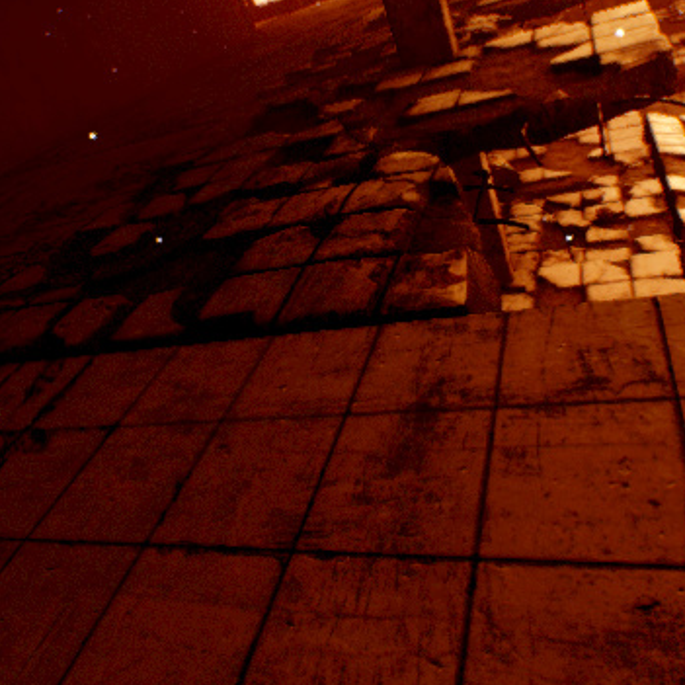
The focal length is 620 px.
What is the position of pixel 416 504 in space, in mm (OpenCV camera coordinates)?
(226, 465, 1957)

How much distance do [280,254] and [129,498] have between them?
67.7 inches

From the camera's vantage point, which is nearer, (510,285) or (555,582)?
(555,582)

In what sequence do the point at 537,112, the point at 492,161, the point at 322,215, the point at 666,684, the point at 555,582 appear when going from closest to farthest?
1. the point at 666,684
2. the point at 555,582
3. the point at 322,215
4. the point at 537,112
5. the point at 492,161

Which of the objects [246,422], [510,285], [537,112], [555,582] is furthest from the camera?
[510,285]

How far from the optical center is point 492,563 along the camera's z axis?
5.66 ft

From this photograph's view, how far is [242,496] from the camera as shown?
7.37 ft

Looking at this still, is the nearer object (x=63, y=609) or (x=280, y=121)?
(x=63, y=609)

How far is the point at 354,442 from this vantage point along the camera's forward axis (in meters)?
2.26

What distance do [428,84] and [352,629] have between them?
5.39 meters

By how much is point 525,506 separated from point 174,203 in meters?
4.28

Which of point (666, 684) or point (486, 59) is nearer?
point (666, 684)

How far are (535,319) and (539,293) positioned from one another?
18.3ft

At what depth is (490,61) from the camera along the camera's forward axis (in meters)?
5.95

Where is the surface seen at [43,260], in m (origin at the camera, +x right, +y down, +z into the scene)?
(-2.50, -0.72, 5.32)

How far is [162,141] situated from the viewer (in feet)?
26.4

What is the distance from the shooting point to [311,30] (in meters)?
13.7

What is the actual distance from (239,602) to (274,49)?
13.0 meters

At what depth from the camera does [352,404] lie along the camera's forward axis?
95.4 inches

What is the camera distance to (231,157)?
5.90m

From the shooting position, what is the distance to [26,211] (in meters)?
7.16

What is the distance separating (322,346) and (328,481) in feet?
2.57

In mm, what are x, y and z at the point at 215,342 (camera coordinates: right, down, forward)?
(-623, -21, 3171)
